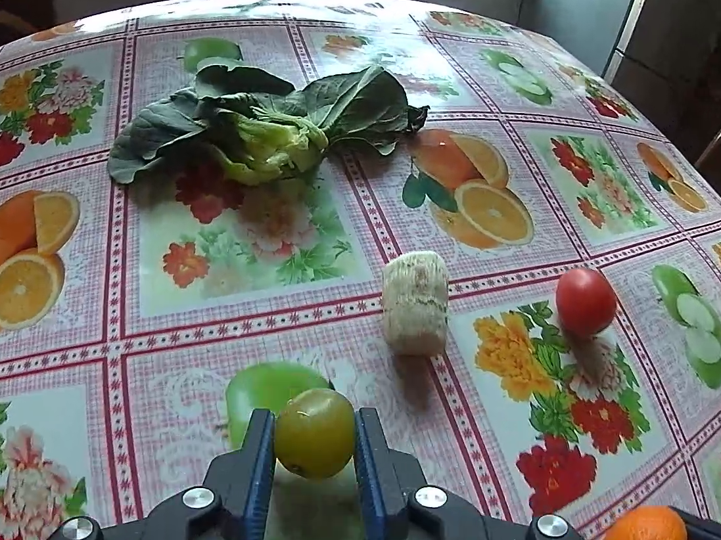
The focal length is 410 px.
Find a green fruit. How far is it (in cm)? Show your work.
Pixel: (265, 384)
Edge pixels: (227, 416), (305, 366)
Size in the image = sqrt((305 - 227)^2 + (416 - 366)^2) = 93 px
Real size ≈ 3.4 cm
Distance from the camera = focal length * real size / size in the image = 410 * 3.4 / 93 = 15.0 cm
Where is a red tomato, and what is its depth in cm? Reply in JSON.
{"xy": [586, 301], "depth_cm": 15.2}
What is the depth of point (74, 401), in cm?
13.3
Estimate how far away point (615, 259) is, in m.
0.195
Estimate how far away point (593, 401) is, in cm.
15.0
